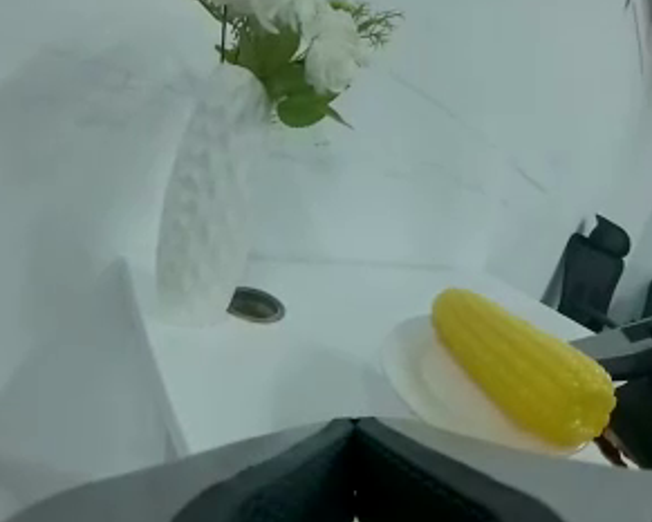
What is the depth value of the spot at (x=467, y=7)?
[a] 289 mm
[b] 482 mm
[b]
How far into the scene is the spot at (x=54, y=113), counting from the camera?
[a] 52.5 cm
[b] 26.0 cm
[b]
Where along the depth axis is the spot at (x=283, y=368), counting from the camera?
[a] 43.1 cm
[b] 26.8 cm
[b]
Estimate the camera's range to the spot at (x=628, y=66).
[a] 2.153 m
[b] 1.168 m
[b]
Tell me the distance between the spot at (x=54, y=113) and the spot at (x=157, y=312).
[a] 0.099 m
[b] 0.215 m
[b]
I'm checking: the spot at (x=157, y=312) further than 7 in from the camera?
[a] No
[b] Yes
[b]
